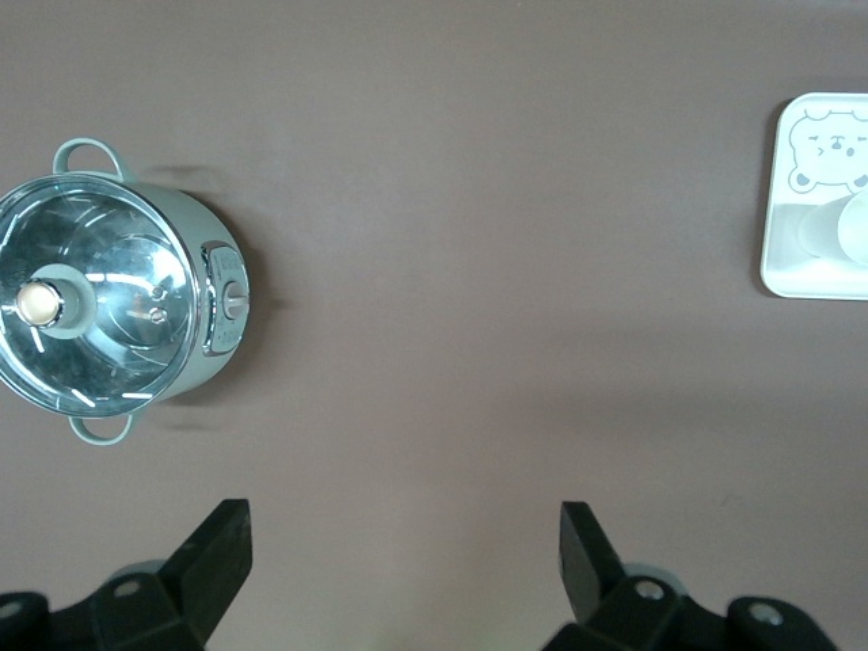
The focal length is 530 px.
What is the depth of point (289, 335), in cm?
64.5
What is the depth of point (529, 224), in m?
0.609
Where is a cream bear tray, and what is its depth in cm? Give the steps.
Position in the image: (815, 247)
Edges: (814, 94), (814, 297)
Size in the image = 297 - 94 = 203 px
Physical size ≈ 22.1 cm
Distance = focal length * physical size / size in the image = 530 * 22.1 / 203 = 57.7 cm
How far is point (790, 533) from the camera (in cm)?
64.0
